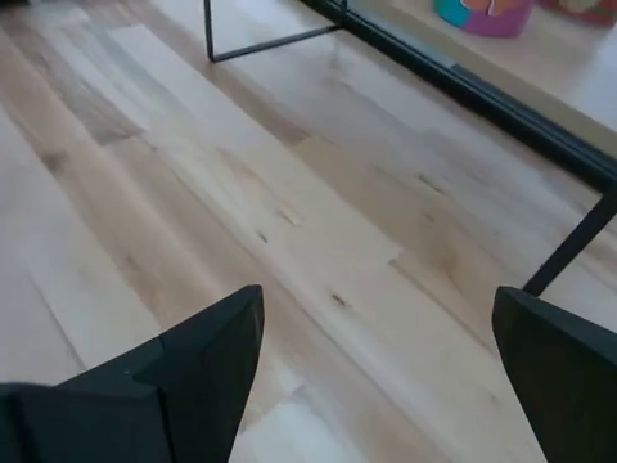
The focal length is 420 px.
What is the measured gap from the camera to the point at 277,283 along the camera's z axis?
0.967 ft

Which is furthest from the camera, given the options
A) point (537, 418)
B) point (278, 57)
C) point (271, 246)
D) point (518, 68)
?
point (278, 57)

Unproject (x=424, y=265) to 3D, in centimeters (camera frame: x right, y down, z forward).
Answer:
(9.1, 2.7, 31.8)

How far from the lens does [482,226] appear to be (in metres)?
0.353

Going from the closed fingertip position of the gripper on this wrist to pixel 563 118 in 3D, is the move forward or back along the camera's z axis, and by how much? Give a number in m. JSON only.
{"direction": "forward", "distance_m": 0.104}

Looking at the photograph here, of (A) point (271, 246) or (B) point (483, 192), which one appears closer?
(A) point (271, 246)

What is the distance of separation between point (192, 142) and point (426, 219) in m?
0.217

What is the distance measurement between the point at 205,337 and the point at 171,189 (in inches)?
11.25

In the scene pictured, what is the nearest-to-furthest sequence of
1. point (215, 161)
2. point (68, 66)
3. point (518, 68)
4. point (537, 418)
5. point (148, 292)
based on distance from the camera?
point (537, 418)
point (518, 68)
point (148, 292)
point (215, 161)
point (68, 66)

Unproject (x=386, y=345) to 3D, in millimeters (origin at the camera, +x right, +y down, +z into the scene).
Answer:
(52, 75, 272)

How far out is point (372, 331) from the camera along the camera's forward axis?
0.277m

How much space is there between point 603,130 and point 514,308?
0.546 ft

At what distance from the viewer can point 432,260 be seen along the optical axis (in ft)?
1.060

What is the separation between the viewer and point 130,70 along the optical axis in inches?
17.58

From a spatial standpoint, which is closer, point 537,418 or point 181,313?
point 537,418

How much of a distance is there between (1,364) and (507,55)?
0.335m

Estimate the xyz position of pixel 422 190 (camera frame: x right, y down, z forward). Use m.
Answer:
(0.105, -0.037, 0.375)

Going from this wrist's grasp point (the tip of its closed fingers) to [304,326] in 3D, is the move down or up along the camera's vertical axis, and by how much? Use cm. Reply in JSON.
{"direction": "down", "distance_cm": 4.3}

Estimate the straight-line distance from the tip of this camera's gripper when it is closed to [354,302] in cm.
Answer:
18.6

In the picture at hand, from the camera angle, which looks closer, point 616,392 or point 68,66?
point 616,392

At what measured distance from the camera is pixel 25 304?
26.8cm

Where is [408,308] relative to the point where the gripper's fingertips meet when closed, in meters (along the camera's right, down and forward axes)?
(0.051, 0.035, 0.185)

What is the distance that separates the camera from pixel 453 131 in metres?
0.444

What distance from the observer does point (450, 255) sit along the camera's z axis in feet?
1.076

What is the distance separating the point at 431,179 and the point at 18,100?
37.8 cm

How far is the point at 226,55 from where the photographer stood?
1.594ft

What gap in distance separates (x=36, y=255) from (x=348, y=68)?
1.243 feet
